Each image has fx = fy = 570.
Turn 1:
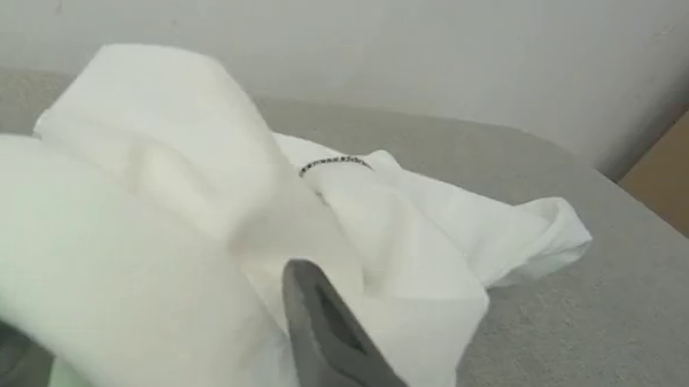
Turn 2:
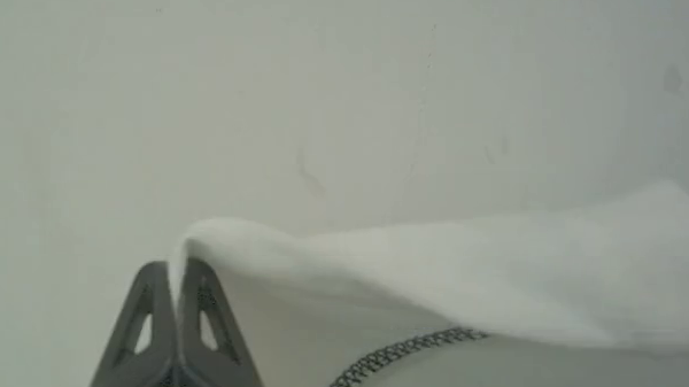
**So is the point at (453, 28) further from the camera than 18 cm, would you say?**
yes

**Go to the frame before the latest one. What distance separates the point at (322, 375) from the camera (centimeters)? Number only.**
8.3

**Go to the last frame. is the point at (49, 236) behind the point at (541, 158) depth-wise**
no

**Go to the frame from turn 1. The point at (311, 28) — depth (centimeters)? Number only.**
60.8

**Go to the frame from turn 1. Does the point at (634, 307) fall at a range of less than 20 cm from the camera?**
no

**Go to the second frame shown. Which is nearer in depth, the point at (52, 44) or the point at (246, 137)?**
point at (52, 44)

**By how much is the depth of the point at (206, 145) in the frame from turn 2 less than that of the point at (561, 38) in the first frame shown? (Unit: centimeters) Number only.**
61.5

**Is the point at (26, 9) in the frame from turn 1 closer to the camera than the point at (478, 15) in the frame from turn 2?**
no

